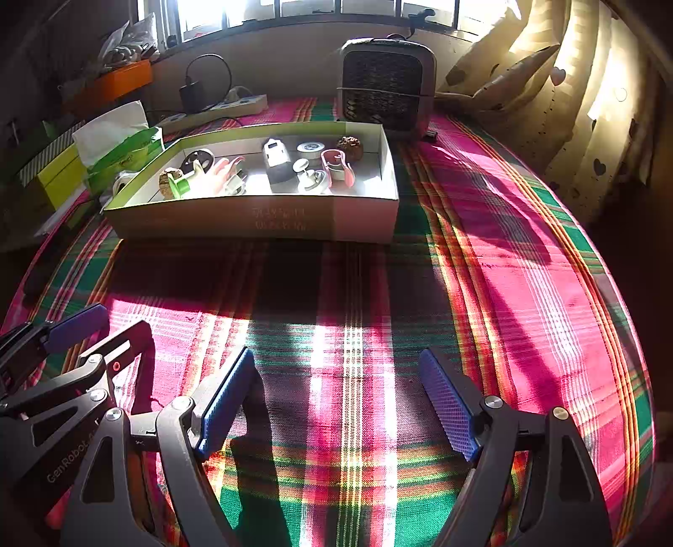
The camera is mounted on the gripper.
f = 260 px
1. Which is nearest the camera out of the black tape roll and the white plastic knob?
white plastic knob
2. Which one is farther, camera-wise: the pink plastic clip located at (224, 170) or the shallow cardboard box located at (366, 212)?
pink plastic clip
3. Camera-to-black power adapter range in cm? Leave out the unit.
36.1
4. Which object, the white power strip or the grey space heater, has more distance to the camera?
white power strip
